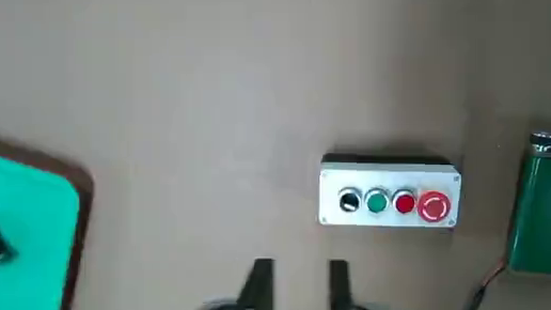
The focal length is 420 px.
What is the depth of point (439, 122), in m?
0.545
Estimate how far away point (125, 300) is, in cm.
62.9
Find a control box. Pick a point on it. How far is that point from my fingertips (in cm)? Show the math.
Where the fingertips would meet: at (302, 281), depth ~ 15.6 cm
Control box: at (390, 195), depth ~ 50.0 cm
Forward = object depth - fingertip depth = 50.0 - 15.6 = 34.4 cm
Right of the fingertips ~ 8.8 cm
Down from the fingertips ~ 0.7 cm
Total distance = sqrt(forward**2 + right**2 + down**2) = sqrt(34.4**2 + 8.8**2 + 0.7**2) = 35.5 cm
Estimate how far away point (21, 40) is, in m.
0.532
